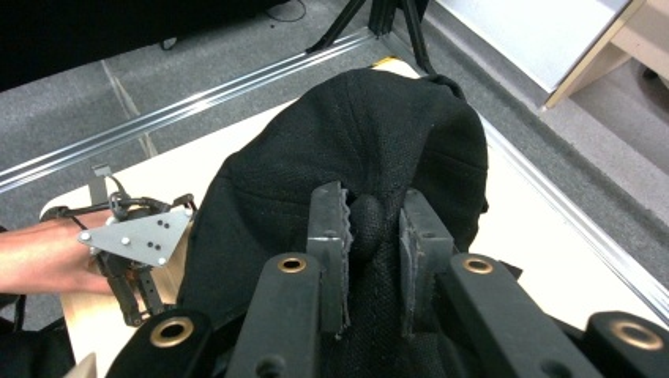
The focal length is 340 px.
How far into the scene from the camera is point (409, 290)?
3.23 inches

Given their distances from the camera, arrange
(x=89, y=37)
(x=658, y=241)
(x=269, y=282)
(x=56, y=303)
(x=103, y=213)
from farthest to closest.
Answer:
(x=89, y=37) > (x=658, y=241) > (x=56, y=303) > (x=103, y=213) > (x=269, y=282)

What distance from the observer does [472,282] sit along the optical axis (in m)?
0.064

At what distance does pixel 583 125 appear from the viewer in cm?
137.6

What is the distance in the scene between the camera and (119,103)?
1.312m

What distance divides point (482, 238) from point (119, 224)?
1.365 feet

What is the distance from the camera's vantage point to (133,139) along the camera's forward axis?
1.239m

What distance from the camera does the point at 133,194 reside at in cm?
46.2

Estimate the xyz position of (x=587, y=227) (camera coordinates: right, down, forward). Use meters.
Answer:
(0.841, 0.129, 1.127)

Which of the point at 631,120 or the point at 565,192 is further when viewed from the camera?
the point at 631,120

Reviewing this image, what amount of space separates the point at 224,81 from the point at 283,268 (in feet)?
4.844

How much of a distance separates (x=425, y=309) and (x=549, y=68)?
5.089 ft

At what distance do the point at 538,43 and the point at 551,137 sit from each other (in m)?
0.365

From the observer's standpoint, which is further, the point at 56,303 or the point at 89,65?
the point at 89,65

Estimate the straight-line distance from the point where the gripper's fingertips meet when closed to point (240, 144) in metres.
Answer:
0.436

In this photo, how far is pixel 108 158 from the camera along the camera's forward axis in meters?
1.209

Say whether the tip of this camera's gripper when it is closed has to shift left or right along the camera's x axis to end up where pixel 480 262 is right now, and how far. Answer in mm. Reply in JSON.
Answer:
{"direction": "right", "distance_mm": 21}

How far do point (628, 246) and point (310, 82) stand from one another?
1.292m

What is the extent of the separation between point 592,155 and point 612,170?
0.088m

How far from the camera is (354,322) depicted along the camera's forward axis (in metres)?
0.087

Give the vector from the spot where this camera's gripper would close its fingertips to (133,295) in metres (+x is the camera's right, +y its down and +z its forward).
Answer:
(-0.206, 0.098, 0.222)

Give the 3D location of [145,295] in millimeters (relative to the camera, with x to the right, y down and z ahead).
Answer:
(-191, 109, 347)

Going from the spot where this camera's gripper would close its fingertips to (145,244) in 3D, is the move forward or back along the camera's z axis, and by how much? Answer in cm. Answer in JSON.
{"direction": "forward", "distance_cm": 18.6}

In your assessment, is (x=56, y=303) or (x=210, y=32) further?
(x=210, y=32)

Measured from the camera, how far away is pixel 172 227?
1.043 feet

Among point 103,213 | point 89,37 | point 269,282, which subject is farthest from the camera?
point 89,37

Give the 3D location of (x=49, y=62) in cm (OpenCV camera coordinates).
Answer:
(-103.9, -46.3, 124.4)
